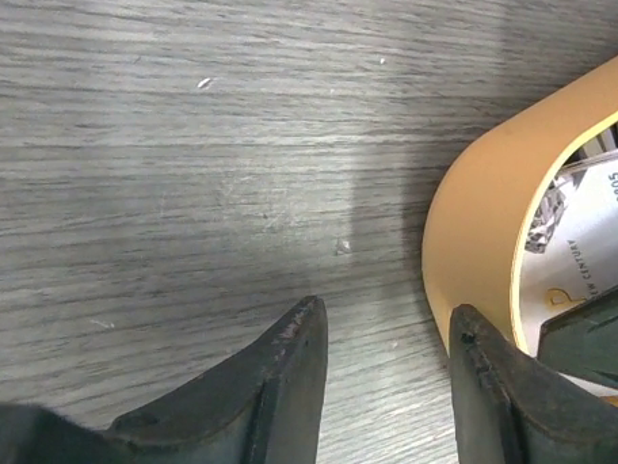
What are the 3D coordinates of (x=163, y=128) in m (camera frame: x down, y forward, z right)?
(-0.022, 0.133, -0.031)

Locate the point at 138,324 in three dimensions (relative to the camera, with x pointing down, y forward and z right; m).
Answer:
(0.021, 0.137, -0.037)

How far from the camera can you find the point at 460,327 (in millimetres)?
118

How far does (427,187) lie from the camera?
6.56 inches

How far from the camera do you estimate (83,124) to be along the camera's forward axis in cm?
12.6

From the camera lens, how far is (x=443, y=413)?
7.17 inches

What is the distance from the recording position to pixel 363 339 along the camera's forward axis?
6.46 inches

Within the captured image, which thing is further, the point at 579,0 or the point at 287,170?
the point at 579,0

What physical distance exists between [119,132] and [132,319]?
1.60 inches

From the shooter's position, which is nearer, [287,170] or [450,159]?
[287,170]

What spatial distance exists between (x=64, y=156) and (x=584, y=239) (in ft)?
0.401

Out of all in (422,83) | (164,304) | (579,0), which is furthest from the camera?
(579,0)

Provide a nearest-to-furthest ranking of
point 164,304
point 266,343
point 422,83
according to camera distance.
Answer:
point 266,343
point 164,304
point 422,83

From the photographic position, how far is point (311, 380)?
12.1 cm

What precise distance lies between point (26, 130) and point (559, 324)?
0.423 ft

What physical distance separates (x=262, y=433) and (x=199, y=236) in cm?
6.9

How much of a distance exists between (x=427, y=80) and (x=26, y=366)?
0.390ft

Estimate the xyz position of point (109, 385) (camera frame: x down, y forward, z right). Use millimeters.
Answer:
(34, 136, -43)

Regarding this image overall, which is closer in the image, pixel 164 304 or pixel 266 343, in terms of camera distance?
pixel 266 343

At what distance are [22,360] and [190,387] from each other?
0.053 metres

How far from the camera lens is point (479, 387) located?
8.9 cm

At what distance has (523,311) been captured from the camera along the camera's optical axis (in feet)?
0.513

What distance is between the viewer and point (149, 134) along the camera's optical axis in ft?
0.433
